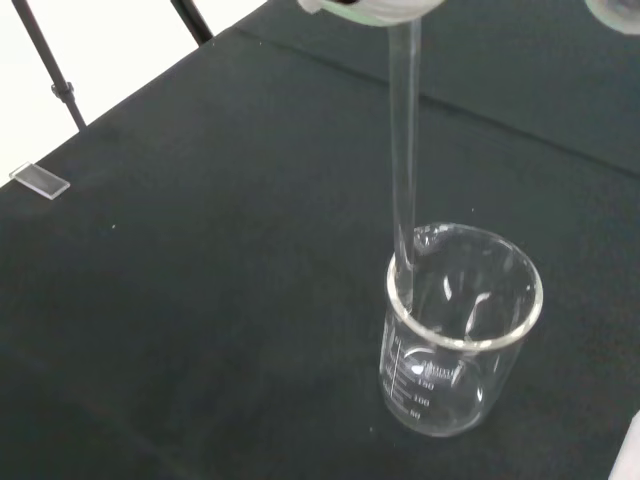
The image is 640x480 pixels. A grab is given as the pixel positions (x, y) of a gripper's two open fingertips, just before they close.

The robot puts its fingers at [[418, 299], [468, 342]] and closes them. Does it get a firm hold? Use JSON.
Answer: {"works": false, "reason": "too_narrow"}

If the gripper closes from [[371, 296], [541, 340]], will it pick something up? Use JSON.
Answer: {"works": true}

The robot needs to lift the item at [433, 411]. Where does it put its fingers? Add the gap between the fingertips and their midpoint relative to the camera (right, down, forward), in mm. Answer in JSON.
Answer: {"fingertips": [[363, 291], [551, 346]], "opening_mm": 89, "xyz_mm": [62, 37, 290]}

